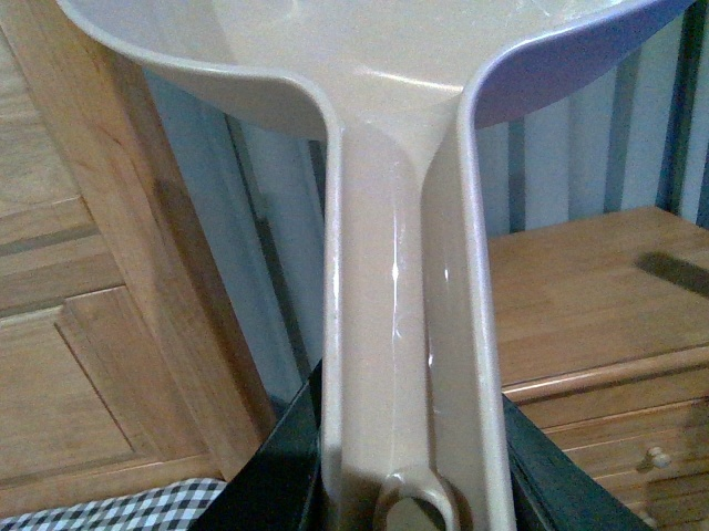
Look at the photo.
### The surface at column 297, row 262 — depth?
Options: 173.4 centimeters | 84.4 centimeters | 41.1 centimeters | 20.0 centimeters
84.4 centimeters

### Could you estimate how far the pale pink dustpan located at column 400, row 276 is from the camera?
Options: 38.2 centimeters | 18.5 centimeters | 9.0 centimeters | 4.4 centimeters
9.0 centimeters

### whether the surface at column 563, row 92 is farther from the viewer than the surface at column 298, row 427
Options: No | Yes
Yes

### Please tell me the depth of the surface at column 619, row 115 as seen from the camera.
Options: 147.8 centimeters | 76.5 centimeters
76.5 centimeters

### At what distance from the camera does the surface at column 17, row 351 appear?
Options: 41.0 centimeters | 88.2 centimeters
41.0 centimeters

### camera to the surface at column 95, row 287 distance pls
Options: 25.5 centimeters | 37.8 centimeters | 83.1 centimeters | 56.1 centimeters
37.8 centimeters

### Depth of the surface at column 261, row 179 from the viewer?
Options: 77.4 centimeters | 152.8 centimeters
77.4 centimeters

